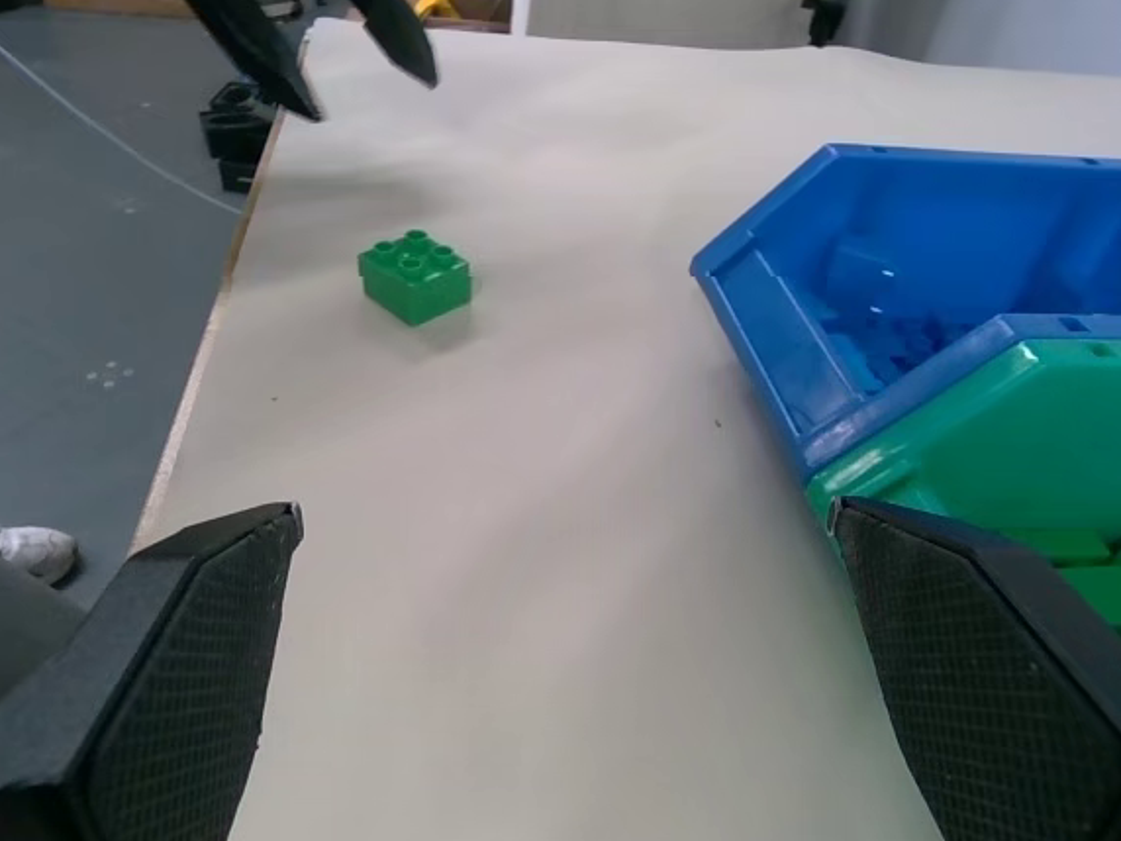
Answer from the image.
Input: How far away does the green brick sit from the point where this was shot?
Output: Roughly 29.2 cm
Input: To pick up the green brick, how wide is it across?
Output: Roughly 4.1 cm
